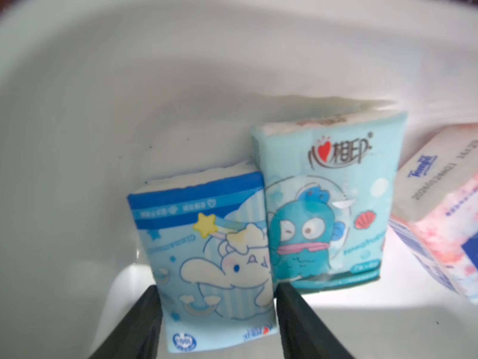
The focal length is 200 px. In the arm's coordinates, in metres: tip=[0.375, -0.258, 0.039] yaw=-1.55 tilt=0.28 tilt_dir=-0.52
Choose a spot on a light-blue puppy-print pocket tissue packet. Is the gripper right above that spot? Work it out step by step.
Light-blue puppy-print pocket tissue packet: at (205, 248)
Where the gripper would land: (219, 292)
Gap right in the image ≈ -0.007 m
Gap up in the image ≈ 0.029 m
Image right, in the arm's axes = (cos(yaw), sin(yaw)) = (cos(-1.55), sin(-1.55)) = (0.021, -1.000)
Image up, in the arm's axes = (-sin(yaw), cos(yaw)) = (1.000, 0.021)
Move = gap right × image right + gap up × image up = -0.007 × (0.021, -1.000) + 0.029 × (1.000, 0.021) = (0.029, 0.008) m
Goal = tip + move = (0.375, -0.258) + (0.029, 0.008) = (0.404, -0.250) m
Distance to move = √(0.029² + 0.008²) = 0.030 m
Lined up (within 0.02 m)? 0.030 ≥ 0.02, so no
